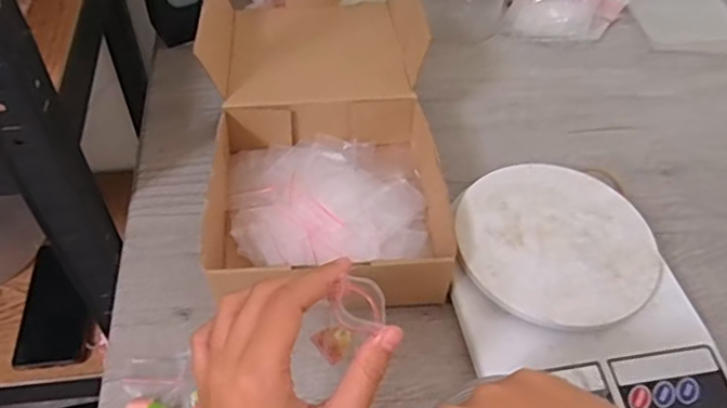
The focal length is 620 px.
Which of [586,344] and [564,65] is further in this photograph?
[564,65]

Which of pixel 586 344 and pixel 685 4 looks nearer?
pixel 586 344

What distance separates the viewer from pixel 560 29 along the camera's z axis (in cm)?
62.2

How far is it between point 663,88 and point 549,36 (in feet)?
0.386

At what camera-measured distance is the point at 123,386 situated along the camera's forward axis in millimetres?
393

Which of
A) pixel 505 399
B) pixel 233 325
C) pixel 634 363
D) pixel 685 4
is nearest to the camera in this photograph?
pixel 505 399

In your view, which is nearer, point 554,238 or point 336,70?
point 554,238

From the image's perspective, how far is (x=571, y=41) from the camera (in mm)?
645

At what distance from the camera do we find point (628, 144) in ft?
1.836

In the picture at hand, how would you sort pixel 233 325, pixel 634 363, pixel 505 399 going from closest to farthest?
pixel 505 399
pixel 233 325
pixel 634 363

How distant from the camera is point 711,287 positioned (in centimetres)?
46.8

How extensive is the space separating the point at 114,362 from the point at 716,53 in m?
0.631

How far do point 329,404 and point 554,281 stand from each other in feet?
0.665

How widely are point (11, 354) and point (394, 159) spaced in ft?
1.717

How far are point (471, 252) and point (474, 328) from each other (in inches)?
2.04

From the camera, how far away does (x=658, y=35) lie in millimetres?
659

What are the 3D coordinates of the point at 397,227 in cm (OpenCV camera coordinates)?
(2.5, 1.8, 46.2)

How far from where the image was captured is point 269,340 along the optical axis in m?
0.264

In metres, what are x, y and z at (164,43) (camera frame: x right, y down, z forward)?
(-0.208, -0.168, 0.630)

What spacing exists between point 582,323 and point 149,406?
27.5 centimetres

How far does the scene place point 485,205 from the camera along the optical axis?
455 mm

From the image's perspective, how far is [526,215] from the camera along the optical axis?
450 mm

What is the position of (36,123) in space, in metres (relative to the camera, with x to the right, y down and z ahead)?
(-0.219, -0.053, 0.398)
